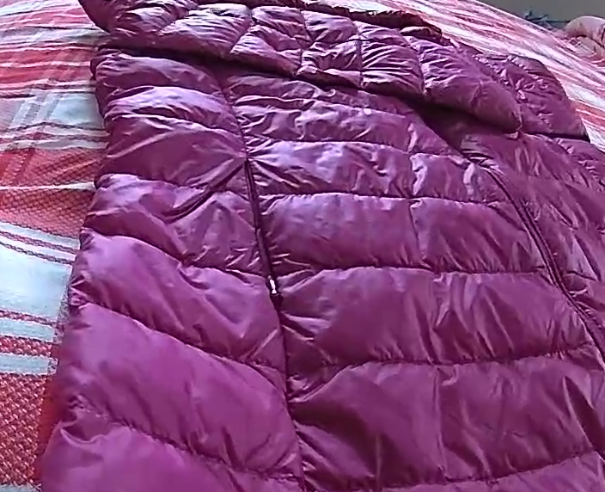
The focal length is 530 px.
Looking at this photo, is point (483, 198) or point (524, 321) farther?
point (483, 198)

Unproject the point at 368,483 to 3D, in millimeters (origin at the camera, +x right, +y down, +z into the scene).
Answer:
(23, 72, 152)

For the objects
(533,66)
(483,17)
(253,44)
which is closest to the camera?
(253,44)

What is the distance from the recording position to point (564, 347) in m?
0.211

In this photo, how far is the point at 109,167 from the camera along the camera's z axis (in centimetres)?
22.6

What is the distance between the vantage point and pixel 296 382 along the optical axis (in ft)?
0.582

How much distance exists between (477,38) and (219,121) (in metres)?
0.696

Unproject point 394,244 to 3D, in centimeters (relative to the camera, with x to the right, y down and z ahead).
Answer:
(4.1, -0.2, 23.2)

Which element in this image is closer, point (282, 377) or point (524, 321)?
point (282, 377)

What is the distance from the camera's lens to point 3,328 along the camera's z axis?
14.3 centimetres

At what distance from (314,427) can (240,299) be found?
0.054 m

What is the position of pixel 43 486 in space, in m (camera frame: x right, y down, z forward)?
(-0.055, 0.051, 0.095)

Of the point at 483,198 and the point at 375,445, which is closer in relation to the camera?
the point at 375,445

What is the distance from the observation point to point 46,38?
405 mm

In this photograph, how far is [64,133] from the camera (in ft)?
0.890

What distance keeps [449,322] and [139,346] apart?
126mm

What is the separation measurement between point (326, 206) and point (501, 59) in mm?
392

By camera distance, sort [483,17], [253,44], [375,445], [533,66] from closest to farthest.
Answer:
[375,445] < [253,44] < [533,66] < [483,17]

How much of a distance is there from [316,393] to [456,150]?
0.221m

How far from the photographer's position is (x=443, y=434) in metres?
0.172

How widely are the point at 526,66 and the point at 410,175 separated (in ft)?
1.106

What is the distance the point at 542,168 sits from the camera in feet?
1.137

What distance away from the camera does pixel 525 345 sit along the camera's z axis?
8.21 inches
